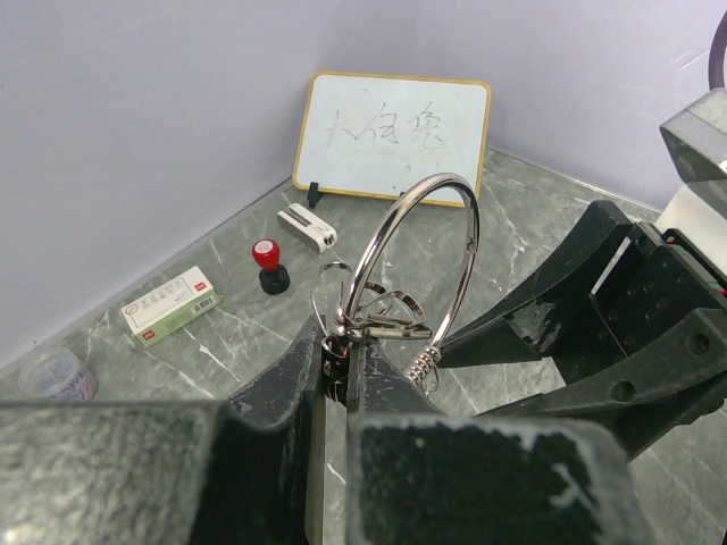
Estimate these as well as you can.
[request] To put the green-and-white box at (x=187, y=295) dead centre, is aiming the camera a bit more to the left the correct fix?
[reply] Yes.
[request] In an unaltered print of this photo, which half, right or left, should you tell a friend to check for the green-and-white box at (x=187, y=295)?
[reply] Left.
